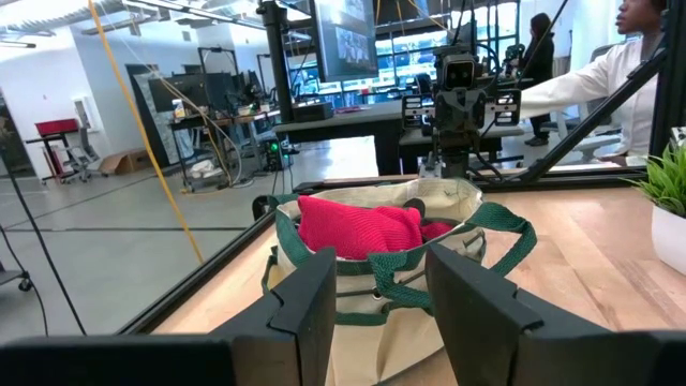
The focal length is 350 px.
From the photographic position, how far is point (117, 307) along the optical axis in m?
2.103

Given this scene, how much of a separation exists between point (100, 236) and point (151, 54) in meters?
3.105

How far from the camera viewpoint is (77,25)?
509.3 centimetres

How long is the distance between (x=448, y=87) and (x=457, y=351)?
562 millimetres

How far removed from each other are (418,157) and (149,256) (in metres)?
2.535

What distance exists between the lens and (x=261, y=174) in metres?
5.002

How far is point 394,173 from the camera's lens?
1132 mm

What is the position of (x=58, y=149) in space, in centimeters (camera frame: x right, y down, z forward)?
(-463.0, -75.3, 552.9)

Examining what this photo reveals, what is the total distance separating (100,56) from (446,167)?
6.502 metres

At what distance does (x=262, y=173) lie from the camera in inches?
198.57

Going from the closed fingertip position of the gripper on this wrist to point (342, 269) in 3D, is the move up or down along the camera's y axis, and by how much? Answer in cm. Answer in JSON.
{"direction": "down", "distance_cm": 3.0}

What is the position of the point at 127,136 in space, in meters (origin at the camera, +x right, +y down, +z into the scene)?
(-3.689, -1.005, 5.804)

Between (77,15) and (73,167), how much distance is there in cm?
229.7

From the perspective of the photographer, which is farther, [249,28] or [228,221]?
[249,28]

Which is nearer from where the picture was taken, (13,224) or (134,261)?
(134,261)

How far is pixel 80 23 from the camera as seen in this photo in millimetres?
5095

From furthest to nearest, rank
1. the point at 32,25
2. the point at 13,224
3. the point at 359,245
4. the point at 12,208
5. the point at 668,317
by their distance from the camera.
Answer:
1. the point at 32,25
2. the point at 12,208
3. the point at 13,224
4. the point at 668,317
5. the point at 359,245

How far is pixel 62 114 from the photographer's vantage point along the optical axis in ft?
17.674

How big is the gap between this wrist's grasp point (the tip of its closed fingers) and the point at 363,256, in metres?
0.125

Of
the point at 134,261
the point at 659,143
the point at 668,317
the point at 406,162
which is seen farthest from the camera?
the point at 134,261

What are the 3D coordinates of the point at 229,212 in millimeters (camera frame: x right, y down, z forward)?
(-1199, 170, 3587)

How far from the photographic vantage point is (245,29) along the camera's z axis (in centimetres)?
550.5

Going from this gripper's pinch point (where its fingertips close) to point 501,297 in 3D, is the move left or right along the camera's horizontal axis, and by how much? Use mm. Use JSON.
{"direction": "right", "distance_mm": 21}

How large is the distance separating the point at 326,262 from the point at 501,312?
0.044 m

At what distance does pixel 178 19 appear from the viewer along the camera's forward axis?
16.740 ft

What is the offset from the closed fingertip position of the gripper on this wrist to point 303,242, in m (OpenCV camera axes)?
(-0.039, 0.013, 0.134)

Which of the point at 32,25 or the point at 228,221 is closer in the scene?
the point at 228,221
